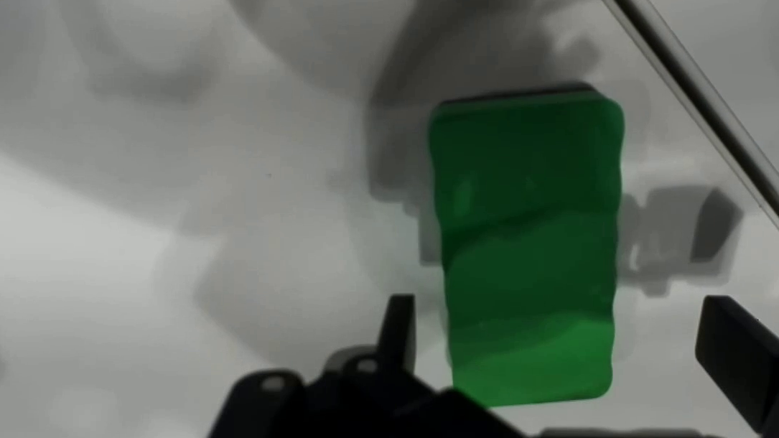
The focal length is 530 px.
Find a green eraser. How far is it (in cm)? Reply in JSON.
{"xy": [524, 147], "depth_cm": 14.1}
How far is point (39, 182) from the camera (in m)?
0.165
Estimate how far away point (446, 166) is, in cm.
14.3
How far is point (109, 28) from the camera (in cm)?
14.8
